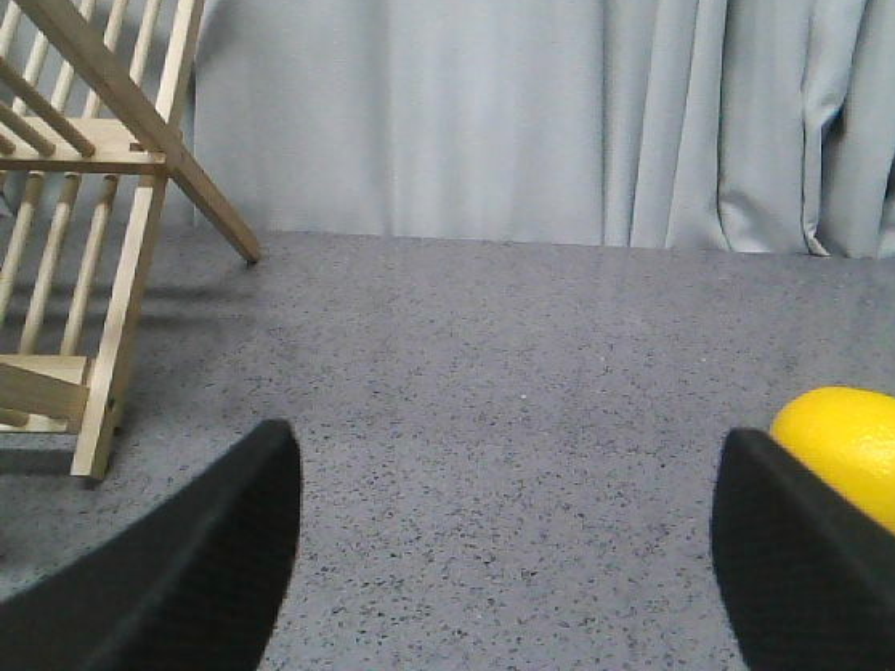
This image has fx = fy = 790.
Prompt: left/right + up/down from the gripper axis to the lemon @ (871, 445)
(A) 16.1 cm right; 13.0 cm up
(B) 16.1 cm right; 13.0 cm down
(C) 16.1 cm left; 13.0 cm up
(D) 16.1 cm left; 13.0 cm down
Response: B

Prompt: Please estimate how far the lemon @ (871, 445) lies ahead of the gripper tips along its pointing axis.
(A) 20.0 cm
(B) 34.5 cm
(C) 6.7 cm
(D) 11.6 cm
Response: A

